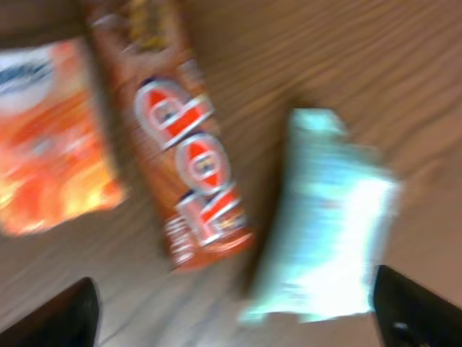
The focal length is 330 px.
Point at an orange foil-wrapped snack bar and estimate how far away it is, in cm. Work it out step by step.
Pixel: (19, 94)
Edges: (7, 50), (61, 221)
Size in the image = sqrt((61 - 7)^2 + (221 - 50)^2) = 179 px
Actual size: about 7.4 cm
Distance = focal length * actual size / size in the image = 330 * 7.4 / 179 = 13.6 cm
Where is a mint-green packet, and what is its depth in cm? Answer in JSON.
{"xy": [315, 274], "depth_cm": 18.9}
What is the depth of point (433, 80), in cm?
24.8
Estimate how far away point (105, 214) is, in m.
0.18
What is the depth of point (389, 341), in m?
0.09
